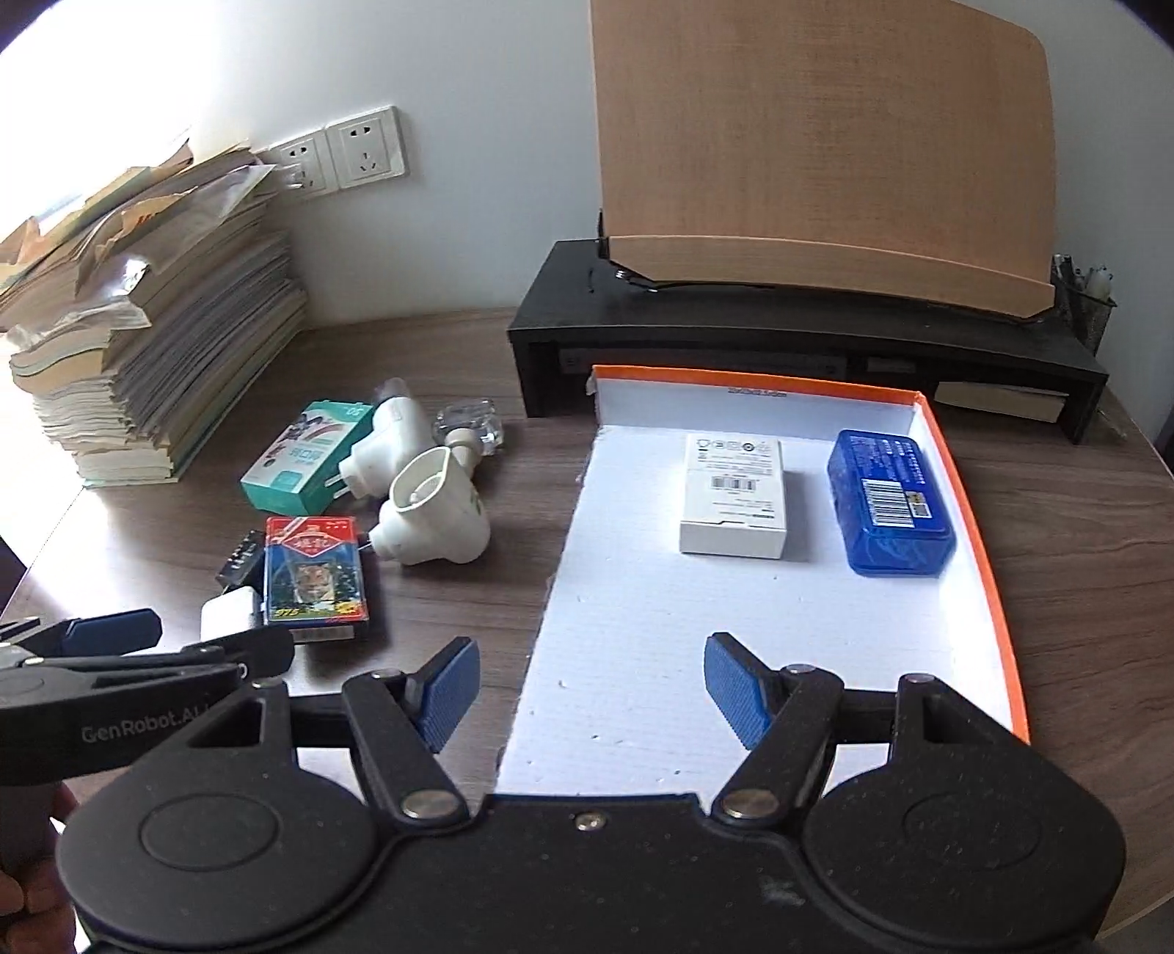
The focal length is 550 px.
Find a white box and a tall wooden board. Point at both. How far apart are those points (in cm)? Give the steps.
White box: pixel (734, 492), depth ≈ 29.9 cm
Tall wooden board: pixel (822, 147), depth ≈ 31.1 cm
Gap across the image ≈ 27.4 cm
Depth gap = 31.1 - 29.9 = 1.2 cm
Total distance = √(gap across the image² + depth gap²) = √(27.4² + 1.2²) = 27.4 cm
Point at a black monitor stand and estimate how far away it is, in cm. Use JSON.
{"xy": [734, 353], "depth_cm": 35.6}
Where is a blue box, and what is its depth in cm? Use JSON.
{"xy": [888, 500], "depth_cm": 27.6}
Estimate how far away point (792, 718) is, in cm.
7.6
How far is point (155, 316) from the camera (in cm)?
37.1
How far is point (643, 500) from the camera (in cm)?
34.1
